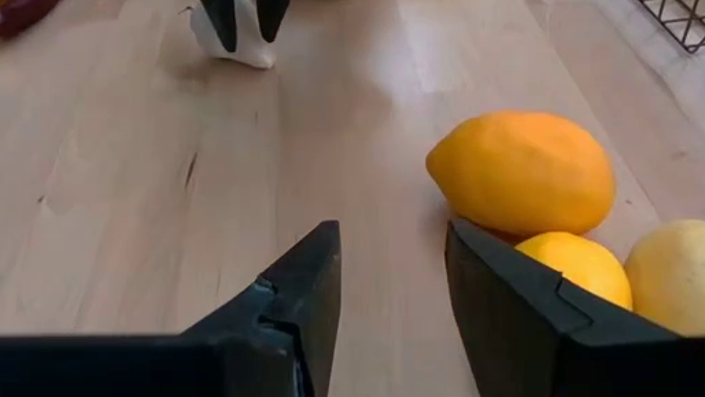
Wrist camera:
Question: For the next grasp on the orange fruit located at <521, 173>, shift left or shift right?
Answer: right

Question: I'd like the distance from the camera to the orange fruit located at <521, 173>. (Unit: millimetres) Digits only.
Answer: 181

